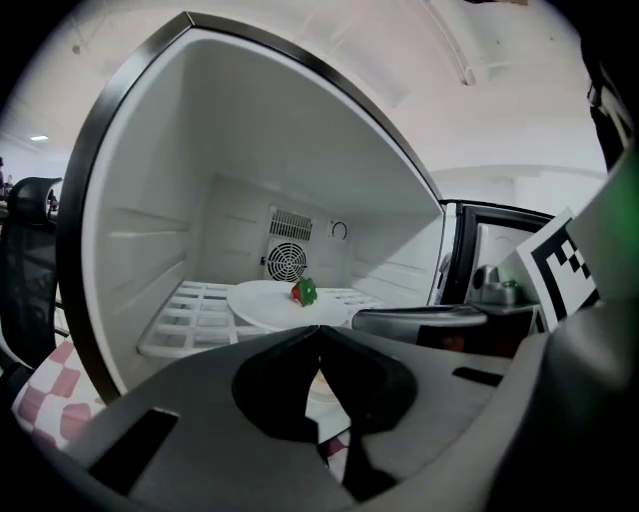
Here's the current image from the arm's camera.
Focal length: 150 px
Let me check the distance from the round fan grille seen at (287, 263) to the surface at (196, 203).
183 millimeters
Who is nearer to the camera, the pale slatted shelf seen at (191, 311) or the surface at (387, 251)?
the pale slatted shelf seen at (191, 311)
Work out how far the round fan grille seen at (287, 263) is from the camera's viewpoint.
285 millimeters
